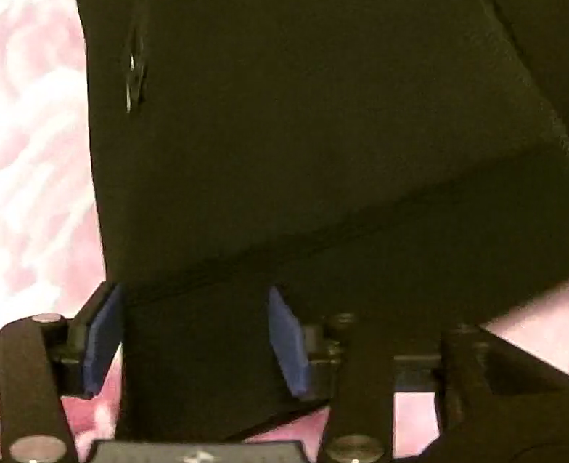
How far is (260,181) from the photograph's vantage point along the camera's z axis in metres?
0.18

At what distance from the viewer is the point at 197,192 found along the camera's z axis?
0.18 m

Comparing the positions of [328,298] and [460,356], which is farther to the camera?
[328,298]

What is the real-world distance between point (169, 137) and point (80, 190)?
0.05 m

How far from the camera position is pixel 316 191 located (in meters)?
0.19

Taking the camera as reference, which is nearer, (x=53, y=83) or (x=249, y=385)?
(x=249, y=385)

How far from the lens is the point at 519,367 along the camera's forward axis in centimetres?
8.9

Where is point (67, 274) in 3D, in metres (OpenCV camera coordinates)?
(-0.081, 0.017, 0.194)

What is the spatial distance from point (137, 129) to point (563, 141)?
0.552 ft

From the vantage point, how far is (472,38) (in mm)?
216

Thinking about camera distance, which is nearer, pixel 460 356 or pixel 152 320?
pixel 460 356

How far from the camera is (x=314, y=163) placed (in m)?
0.19

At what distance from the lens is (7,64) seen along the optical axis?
22.6cm

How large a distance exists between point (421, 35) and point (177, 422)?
175mm

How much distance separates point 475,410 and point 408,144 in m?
0.14

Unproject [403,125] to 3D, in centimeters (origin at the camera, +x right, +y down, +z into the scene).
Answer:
(4.5, -3.9, 19.9)

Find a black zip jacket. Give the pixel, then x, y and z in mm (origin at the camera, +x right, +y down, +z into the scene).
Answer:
(316, 27), at (14, -82, 210)

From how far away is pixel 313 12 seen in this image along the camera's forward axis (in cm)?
21.2
